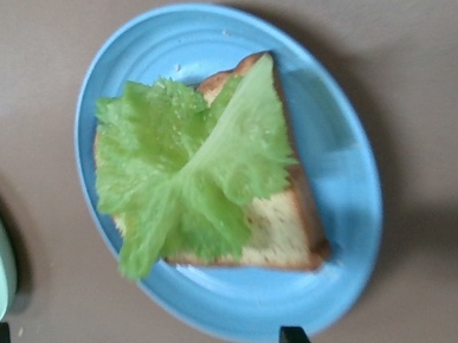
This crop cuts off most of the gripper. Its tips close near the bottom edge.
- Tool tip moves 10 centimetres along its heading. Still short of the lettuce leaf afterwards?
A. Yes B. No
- B.
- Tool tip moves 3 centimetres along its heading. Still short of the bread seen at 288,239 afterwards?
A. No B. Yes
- B.
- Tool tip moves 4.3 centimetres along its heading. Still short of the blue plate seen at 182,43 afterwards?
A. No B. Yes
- B.
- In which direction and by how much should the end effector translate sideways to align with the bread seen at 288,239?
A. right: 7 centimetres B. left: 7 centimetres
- A.
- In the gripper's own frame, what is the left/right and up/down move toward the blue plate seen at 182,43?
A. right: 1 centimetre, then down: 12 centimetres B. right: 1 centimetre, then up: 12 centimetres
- B.
